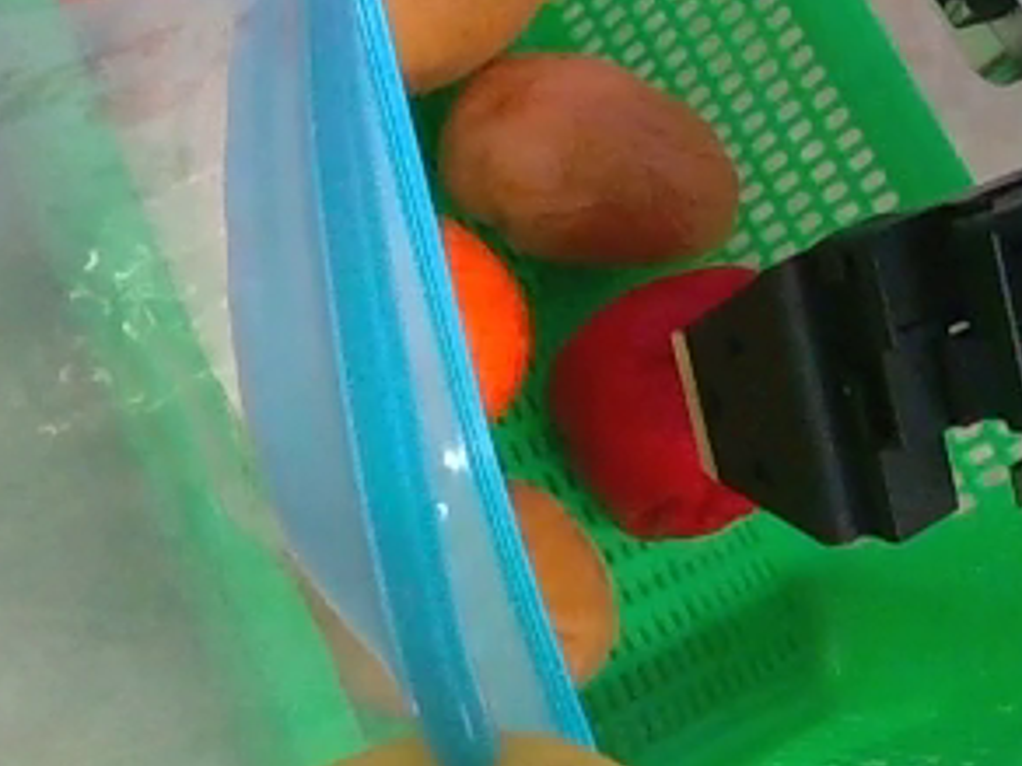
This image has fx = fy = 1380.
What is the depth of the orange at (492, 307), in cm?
34.3
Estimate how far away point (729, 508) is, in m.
0.360
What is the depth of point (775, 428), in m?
0.285
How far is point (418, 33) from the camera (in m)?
0.382
